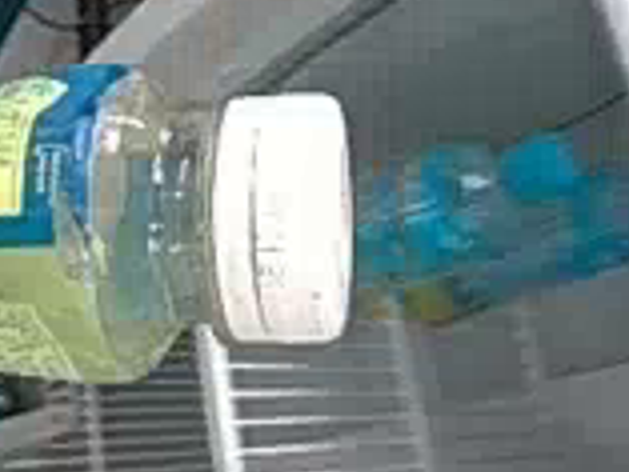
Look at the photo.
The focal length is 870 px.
**Question:** Which one is closer to the lens, pixel x=162, y=154 or pixel x=258, y=370, in this image? Format: JSON
**Answer:** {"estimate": "pixel x=162, y=154"}

**Question:** Depth reading at pixel x=566, y=50? Use metres. Format: JSON
**Answer:** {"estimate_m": 0.612}

**Question:** Find the distance between pixel x=366, y=266 and the camera. Use metres. Format: JSON
**Answer:** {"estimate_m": 0.502}

**Question:** Estimate the extra distance from the camera to pixel x=498, y=366 compared with pixel x=482, y=66. Use metres. Format: JSON
**Answer:** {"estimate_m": 0.163}

**Question:** What's the distance from my viewpoint to pixel x=50, y=330? Use metres. Format: JSON
**Answer:** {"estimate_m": 0.131}

